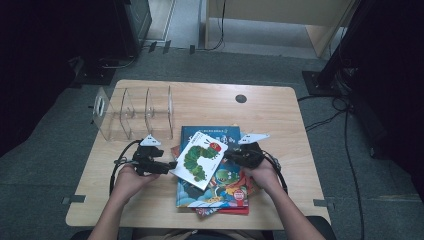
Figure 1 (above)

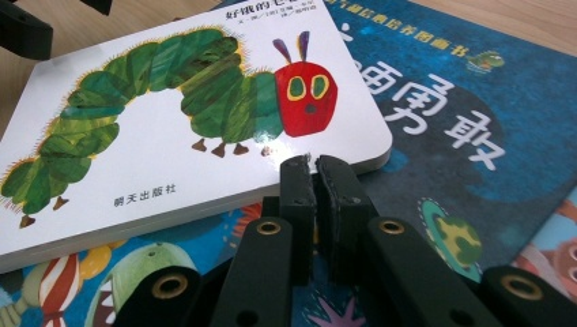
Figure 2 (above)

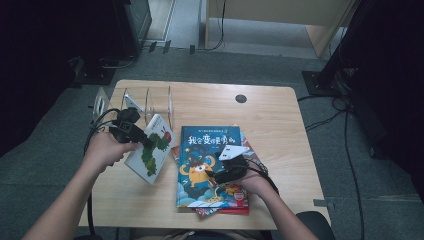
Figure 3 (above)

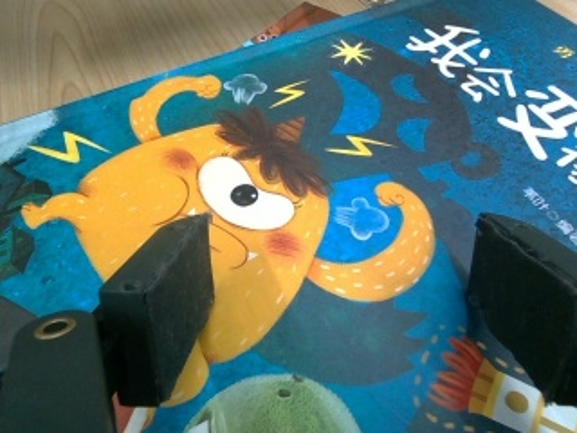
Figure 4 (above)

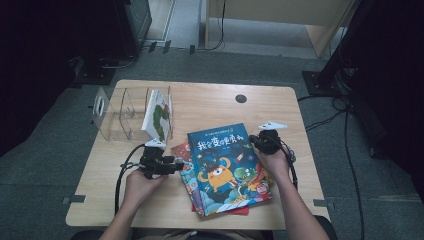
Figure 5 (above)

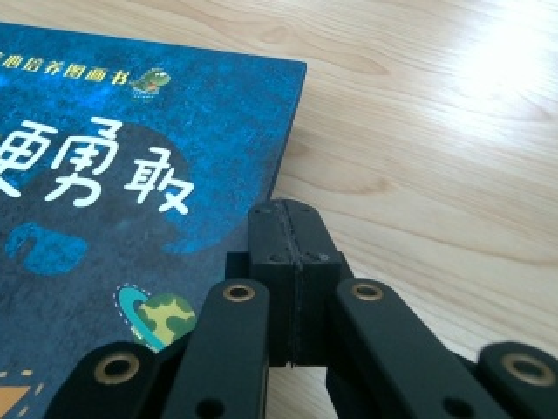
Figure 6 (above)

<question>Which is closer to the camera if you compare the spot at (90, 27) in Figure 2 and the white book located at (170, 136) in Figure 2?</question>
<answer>Pretty sure it's the white book located at (170, 136) in Figure 2.</answer>
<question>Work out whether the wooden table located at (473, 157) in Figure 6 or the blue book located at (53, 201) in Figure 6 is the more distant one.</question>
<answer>The wooden table is more distant.</answer>
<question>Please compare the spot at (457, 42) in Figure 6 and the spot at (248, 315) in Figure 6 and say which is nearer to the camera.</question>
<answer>The spot at (248, 315) in Figure 6 is the nearer one.</answer>
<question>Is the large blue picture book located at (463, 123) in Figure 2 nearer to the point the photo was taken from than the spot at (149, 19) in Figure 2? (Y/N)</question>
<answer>Y</answer>
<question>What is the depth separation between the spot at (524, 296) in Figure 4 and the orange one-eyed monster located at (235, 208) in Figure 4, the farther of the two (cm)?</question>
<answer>Around 4.8 centimetres deeper.</answer>
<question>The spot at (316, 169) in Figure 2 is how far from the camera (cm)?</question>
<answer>Roughly 9.4 centimetres.</answer>
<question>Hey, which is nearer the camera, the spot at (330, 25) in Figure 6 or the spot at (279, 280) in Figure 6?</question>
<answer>Going with the spot at (279, 280) in Figure 6.</answer>
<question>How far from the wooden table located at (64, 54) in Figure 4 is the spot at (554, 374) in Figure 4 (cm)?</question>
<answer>That's roughly 25.3 centimetres.</answer>
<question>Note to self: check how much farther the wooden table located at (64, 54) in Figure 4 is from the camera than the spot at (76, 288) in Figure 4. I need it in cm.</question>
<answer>About 10.8 centimetres further away.</answer>
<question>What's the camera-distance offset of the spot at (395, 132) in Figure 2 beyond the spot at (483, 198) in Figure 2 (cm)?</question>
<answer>Roughly 2.1 centimetres farther from the camera.</answer>
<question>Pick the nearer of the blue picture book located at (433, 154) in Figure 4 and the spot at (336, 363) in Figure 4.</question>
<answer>The spot at (336, 363) in Figure 4, by the look of it.</answer>
